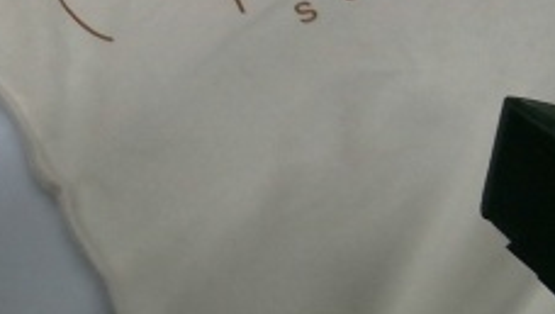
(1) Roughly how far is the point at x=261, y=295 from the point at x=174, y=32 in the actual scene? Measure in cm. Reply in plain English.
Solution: The distance separating the point at x=261, y=295 and the point at x=174, y=32 is roughly 8.3 cm.
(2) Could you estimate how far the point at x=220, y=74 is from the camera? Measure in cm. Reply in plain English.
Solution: Measured from the camera, the point at x=220, y=74 is 15.8 cm away.
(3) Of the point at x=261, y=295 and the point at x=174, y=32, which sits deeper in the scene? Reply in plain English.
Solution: Between the point at x=261, y=295 and the point at x=174, y=32, the one lying at greater depth is the point at x=174, y=32.
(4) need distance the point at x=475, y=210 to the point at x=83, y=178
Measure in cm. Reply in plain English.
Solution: The segment joining the point at x=475, y=210 and the point at x=83, y=178 has a length of 10.6 cm.
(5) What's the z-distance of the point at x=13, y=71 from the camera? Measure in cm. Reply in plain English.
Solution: From the lens, the point at x=13, y=71 is about 14.9 cm away.
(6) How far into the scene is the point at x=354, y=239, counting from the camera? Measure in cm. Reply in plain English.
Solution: The point at x=354, y=239 is at a depth of 14.5 cm.
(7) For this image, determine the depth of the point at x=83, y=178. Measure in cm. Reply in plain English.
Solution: Seen from the camera, the point at x=83, y=178 lies at a depth of 14.0 cm.
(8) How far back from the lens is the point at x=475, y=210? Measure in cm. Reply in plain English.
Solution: The depth of the point at x=475, y=210 is 15.3 cm.
